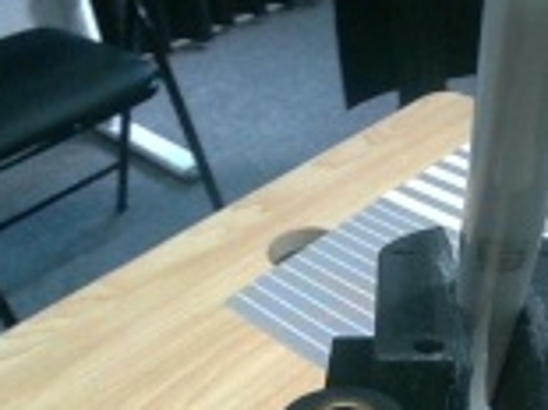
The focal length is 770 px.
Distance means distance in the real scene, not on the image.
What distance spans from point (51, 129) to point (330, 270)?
795 millimetres

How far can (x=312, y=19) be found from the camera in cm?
257.4

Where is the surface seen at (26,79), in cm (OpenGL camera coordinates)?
(-37.9, 19.3, -130.5)

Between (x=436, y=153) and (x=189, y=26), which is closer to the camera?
(x=436, y=153)

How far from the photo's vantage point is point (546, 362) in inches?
2.92

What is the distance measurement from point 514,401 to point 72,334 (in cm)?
43.9

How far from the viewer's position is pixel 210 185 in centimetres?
143.1

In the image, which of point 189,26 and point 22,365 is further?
point 189,26

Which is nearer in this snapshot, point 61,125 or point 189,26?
point 61,125

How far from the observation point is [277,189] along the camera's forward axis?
601 mm

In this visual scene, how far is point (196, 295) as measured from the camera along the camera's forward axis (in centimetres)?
50.7

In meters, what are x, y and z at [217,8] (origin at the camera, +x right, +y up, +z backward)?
(-0.162, 0.606, -2.516)

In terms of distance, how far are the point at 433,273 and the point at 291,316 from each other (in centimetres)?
38.2

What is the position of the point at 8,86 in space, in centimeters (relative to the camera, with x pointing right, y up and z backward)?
(-40.3, 18.0, -129.5)

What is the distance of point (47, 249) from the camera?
65.51 inches

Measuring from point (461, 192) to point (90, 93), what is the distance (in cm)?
81.0

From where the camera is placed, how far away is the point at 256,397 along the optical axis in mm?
422

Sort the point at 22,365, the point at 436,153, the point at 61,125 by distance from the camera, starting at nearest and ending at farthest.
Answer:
the point at 22,365, the point at 436,153, the point at 61,125

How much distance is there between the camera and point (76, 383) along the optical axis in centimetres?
45.6

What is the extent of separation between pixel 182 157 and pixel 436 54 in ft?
2.08

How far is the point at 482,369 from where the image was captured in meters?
0.09

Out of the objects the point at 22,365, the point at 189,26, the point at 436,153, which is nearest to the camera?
the point at 22,365

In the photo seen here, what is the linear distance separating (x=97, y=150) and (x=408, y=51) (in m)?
0.84
